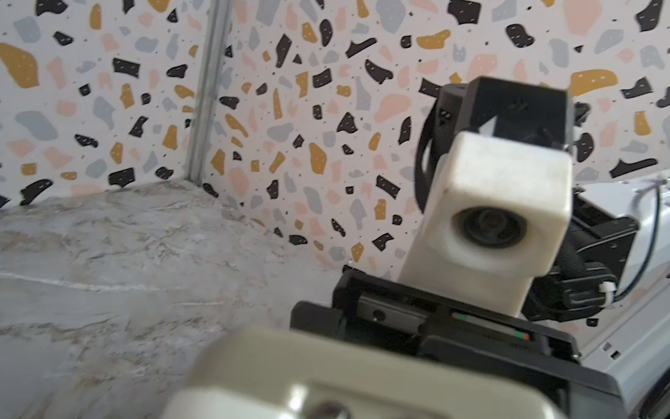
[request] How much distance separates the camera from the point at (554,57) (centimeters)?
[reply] About 61.6 cm.
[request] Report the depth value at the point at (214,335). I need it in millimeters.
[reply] About 498 mm.
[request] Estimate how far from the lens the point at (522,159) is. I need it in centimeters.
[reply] About 9.2 cm.
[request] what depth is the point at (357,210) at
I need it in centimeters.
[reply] About 78.9 cm.
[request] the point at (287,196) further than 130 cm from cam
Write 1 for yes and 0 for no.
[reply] 0
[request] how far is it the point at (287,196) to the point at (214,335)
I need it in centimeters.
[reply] About 39.8 cm.
